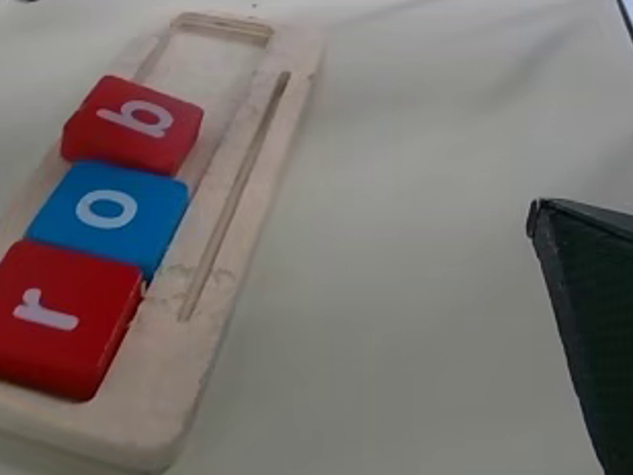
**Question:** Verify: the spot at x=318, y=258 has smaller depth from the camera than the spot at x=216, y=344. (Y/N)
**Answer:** N

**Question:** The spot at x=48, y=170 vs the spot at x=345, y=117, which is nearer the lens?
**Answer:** the spot at x=48, y=170

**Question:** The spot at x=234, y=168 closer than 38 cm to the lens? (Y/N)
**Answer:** Y

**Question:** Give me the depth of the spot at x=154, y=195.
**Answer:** around 18.0 cm

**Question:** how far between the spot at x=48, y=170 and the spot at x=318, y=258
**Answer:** around 6.9 cm

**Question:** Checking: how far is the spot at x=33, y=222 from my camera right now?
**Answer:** around 16.8 cm

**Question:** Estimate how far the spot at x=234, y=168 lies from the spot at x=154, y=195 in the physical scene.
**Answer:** around 2.6 cm

